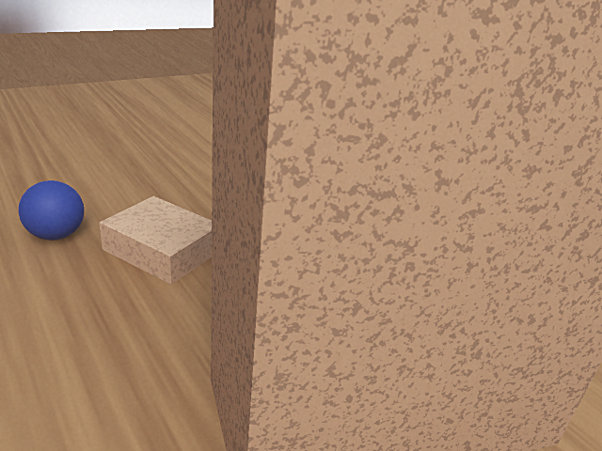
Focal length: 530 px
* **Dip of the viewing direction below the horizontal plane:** 31 degrees
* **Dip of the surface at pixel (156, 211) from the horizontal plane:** 0 degrees
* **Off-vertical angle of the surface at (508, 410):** 0 degrees
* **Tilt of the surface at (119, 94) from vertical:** 90 degrees
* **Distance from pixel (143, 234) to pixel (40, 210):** 0.066 m
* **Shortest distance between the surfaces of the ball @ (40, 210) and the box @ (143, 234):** 0.018 m
